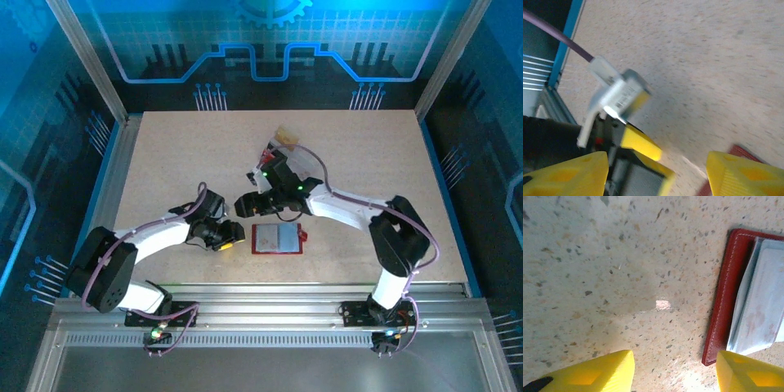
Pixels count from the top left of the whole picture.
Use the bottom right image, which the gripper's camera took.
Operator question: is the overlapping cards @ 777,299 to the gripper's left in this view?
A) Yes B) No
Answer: B)
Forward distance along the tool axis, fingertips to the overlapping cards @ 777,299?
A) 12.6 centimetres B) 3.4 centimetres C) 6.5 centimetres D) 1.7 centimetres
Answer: C)
